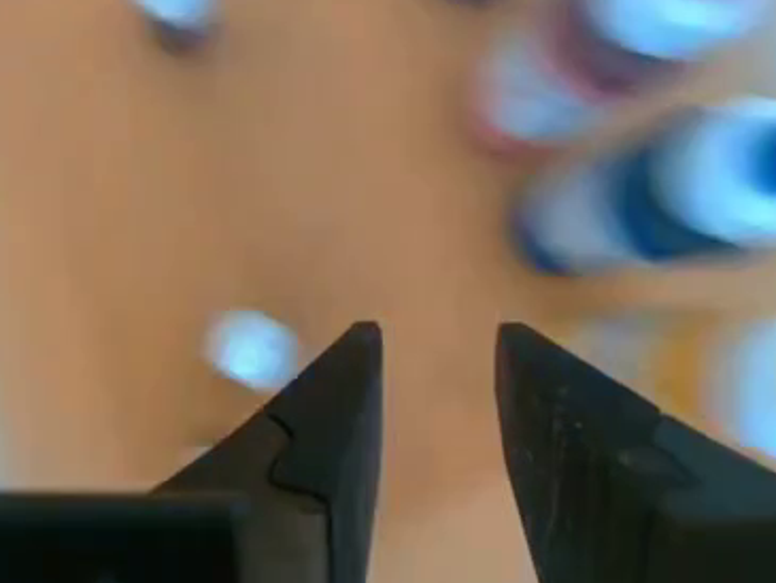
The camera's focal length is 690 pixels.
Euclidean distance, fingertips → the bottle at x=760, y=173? approx. 7.5cm
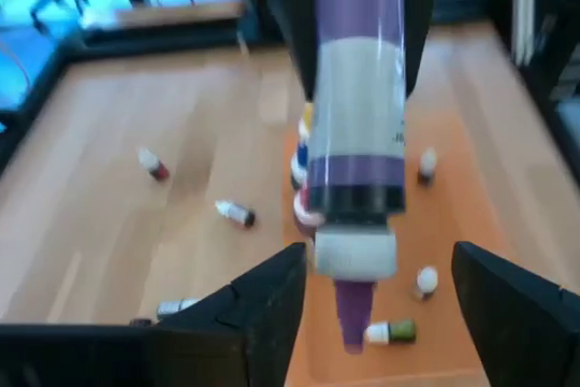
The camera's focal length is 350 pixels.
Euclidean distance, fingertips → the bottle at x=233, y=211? approx. 29.9cm
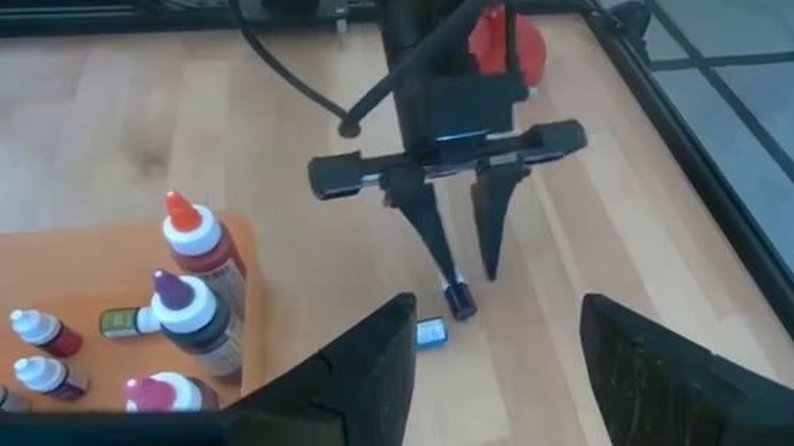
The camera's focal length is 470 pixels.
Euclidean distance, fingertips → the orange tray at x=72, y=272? approx. 34.1cm
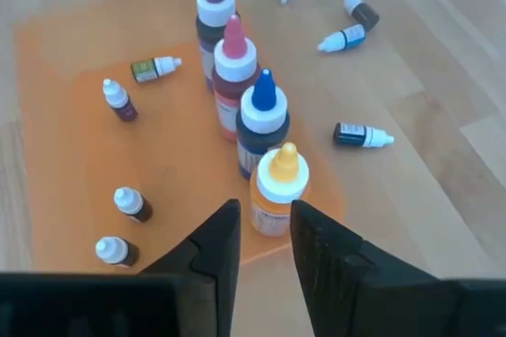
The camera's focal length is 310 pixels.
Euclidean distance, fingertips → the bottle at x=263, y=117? approx. 8.1cm
